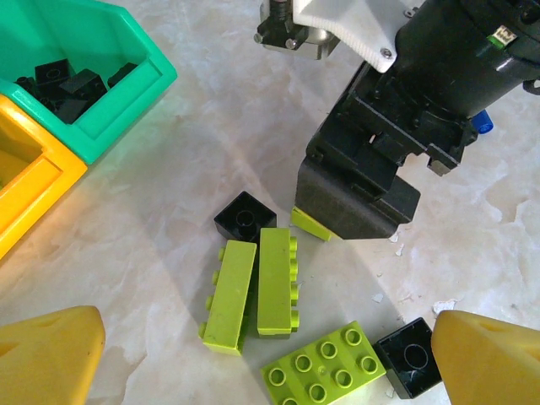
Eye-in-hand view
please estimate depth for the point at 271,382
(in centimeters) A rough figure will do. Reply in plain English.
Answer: The camera is separated from the point at 271,382 by 18 centimeters.
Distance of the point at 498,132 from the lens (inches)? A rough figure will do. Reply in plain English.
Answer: From the viewpoint of this photo, the point at 498,132 is 11 inches away.
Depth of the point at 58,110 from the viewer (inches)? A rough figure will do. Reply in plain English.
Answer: From the viewpoint of this photo, the point at 58,110 is 11 inches away.
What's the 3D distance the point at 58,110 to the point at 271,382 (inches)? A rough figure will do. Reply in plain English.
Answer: In the real scene, the point at 58,110 and the point at 271,382 are separated by 10 inches, point to point.
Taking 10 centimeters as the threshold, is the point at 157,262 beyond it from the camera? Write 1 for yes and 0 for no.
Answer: 1
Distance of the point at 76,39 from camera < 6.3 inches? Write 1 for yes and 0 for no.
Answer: 0
